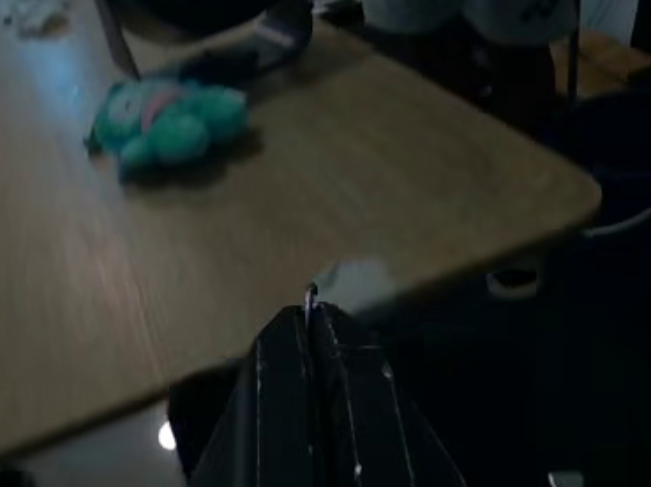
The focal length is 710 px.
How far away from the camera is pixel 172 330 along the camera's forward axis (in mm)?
308

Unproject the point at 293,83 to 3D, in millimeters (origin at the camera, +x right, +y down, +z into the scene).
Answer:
(-22, -110, 491)

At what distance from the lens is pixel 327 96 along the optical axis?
0.467m

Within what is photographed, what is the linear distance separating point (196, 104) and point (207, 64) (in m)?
0.117

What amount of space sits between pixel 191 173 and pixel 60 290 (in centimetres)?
11.0

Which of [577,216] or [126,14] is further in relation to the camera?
[126,14]

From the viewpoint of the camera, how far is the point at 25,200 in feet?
1.408

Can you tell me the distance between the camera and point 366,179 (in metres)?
0.379

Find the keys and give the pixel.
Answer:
(309,292)

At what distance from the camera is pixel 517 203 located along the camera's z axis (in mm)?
340

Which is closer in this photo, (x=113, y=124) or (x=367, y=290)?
(x=367, y=290)

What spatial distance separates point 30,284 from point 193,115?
0.136 metres

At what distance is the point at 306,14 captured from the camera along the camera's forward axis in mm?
532

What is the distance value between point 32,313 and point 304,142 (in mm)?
182

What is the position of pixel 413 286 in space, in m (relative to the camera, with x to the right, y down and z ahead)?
(0.037, 0.018, 0.305)

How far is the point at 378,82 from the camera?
1.540 ft

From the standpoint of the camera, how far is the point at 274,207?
37.3 centimetres

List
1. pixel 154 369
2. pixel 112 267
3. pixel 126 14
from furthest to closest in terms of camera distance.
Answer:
pixel 126 14
pixel 112 267
pixel 154 369
